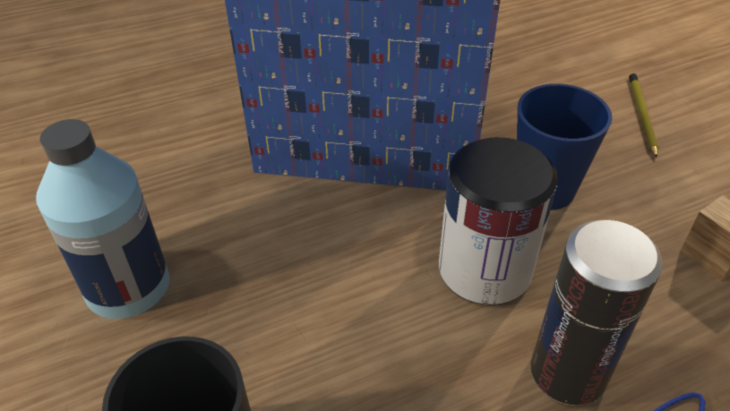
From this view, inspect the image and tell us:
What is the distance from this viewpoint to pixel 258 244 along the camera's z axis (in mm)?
573

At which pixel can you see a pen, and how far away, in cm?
(644, 115), 67.6 cm

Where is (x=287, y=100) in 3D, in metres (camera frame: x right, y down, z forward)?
(-0.064, -0.086, 0.569)

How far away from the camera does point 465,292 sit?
1.711ft

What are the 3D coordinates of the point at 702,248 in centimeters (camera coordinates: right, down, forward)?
(26.5, 3.4, 54.3)

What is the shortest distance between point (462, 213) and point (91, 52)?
1.671 ft

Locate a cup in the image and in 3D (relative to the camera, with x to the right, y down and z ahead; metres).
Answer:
(568, 122), at (0.175, -0.071, 0.595)

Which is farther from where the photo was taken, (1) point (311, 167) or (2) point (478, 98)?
(1) point (311, 167)

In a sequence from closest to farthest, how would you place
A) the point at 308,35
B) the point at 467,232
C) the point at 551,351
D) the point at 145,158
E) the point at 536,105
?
the point at 551,351, the point at 467,232, the point at 308,35, the point at 536,105, the point at 145,158

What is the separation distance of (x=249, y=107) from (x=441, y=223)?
7.40 inches

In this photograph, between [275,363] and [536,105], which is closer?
[275,363]

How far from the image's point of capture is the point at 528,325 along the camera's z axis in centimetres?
51.5

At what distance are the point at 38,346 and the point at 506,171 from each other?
359 millimetres

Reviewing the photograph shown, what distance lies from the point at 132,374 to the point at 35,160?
33.7 cm

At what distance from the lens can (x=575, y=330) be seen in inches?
16.19

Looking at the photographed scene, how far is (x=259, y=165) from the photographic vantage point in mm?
626

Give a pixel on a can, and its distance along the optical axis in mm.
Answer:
(593,309), 391 mm

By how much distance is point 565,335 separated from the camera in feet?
1.379

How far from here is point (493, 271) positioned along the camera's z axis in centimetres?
49.5

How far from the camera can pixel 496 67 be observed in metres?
0.748
